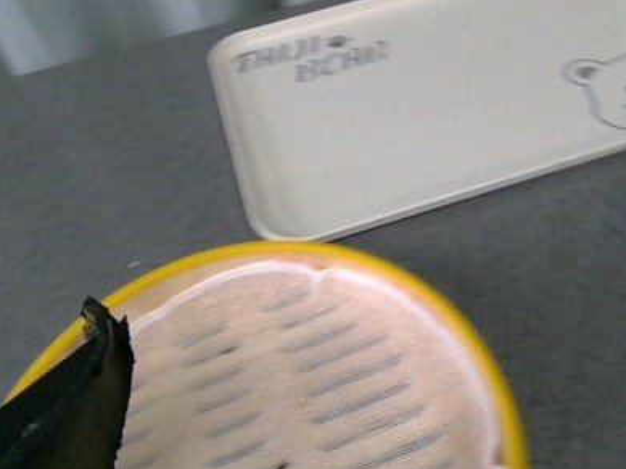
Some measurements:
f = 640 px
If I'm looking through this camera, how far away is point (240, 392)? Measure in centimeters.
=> 31.2
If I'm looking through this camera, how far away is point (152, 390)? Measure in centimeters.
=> 31.9
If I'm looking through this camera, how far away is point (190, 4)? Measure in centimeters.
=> 60.0
